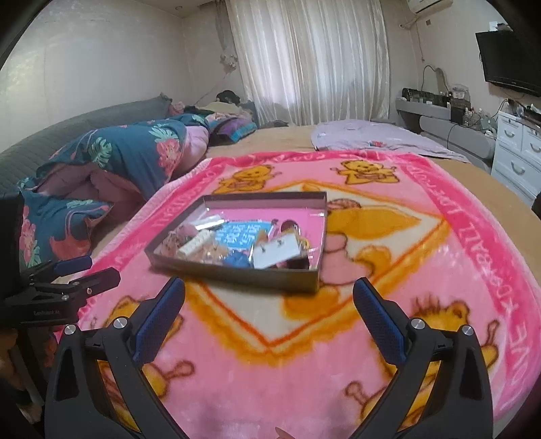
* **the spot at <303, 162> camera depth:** 708 mm.
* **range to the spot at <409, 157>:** 624 mm.
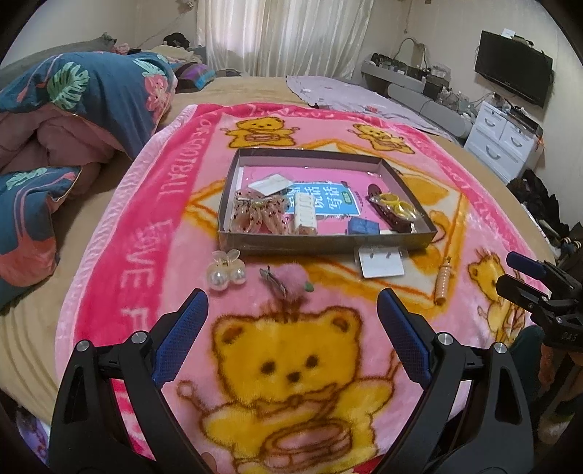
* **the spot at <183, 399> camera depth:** 142 mm.
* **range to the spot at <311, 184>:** 389 mm.
